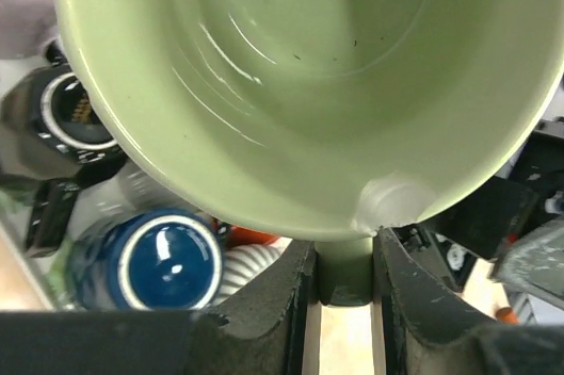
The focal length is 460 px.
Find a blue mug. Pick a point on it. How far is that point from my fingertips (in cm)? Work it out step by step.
Where the fingertips would meet: at (346, 232), depth ≈ 14.9 cm
Blue mug: at (145, 260), depth ≈ 29.6 cm
Ahead = object depth − fingertip depth = 29.6 − 14.9 = 14.7 cm
Right of the fingertips ≈ -13.0 cm
Down from the fingertips ≈ 3.7 cm
Total distance = √(ahead² + right² + down²) = √(14.7² + (-13.0)² + 3.7²) = 20.0 cm
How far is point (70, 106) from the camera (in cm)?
25.9
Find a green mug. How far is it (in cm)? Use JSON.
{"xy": [318, 58], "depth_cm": 15.4}
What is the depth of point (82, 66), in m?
0.089
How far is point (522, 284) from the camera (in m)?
0.182
